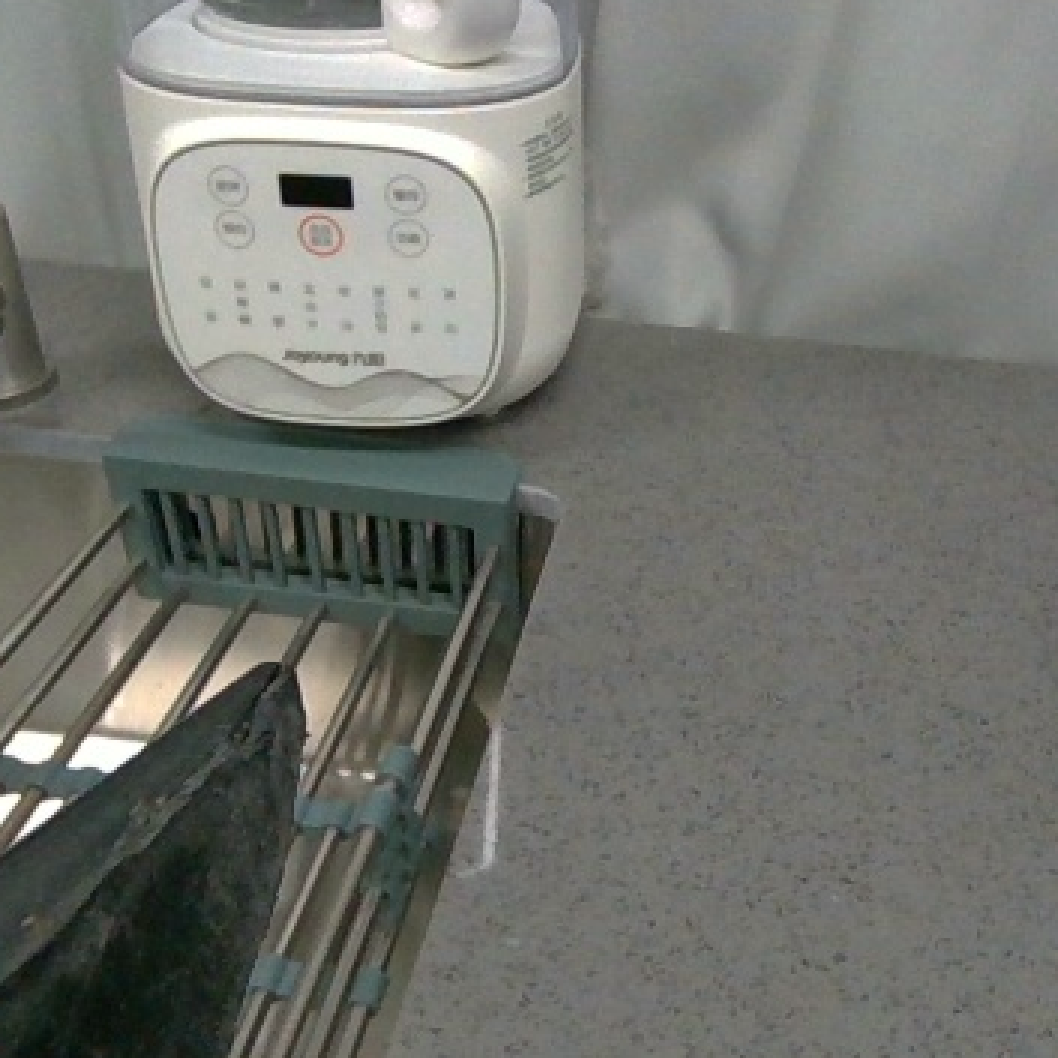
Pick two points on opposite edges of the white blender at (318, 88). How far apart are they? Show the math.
Real size ≈ 18.7 cm
Endpoints: (124, 88), (579, 88)
Size in the image = 579 − 124 = 455 px
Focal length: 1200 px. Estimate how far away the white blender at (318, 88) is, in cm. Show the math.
Depth = focal length × real size / size in the image = 1200 × 18.7 / 455 = 49.3 cm
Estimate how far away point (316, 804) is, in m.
0.468
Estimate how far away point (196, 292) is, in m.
0.507
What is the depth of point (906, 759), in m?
0.425
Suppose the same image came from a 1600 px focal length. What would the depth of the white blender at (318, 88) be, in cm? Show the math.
Depth = focal length × real size / size in the image = 1600 × 18.7 / 455 = 65.8 cm
